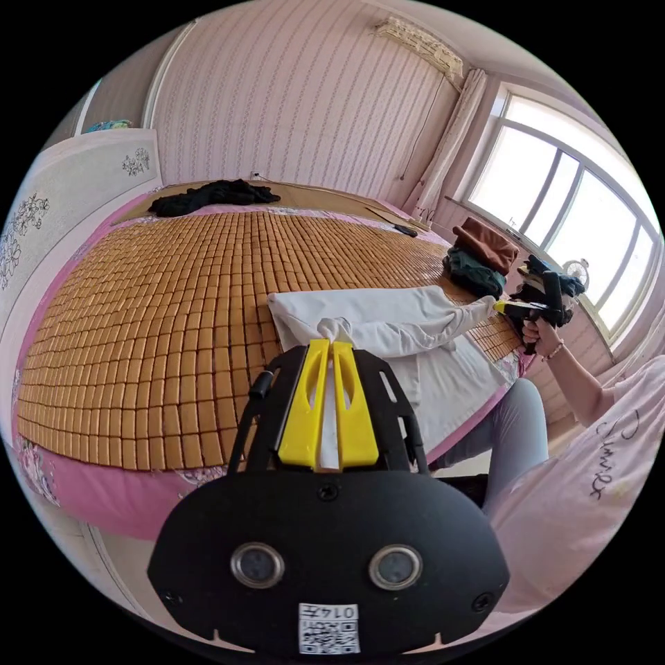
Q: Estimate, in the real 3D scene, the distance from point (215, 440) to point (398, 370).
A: 29.3cm
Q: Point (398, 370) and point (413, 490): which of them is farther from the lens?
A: Point (398, 370)
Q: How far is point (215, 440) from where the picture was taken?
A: 18.7cm
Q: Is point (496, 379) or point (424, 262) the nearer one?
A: Point (496, 379)
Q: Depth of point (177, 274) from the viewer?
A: 34.6cm
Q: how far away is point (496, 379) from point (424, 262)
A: 61.2cm
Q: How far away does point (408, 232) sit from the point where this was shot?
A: 108.5cm
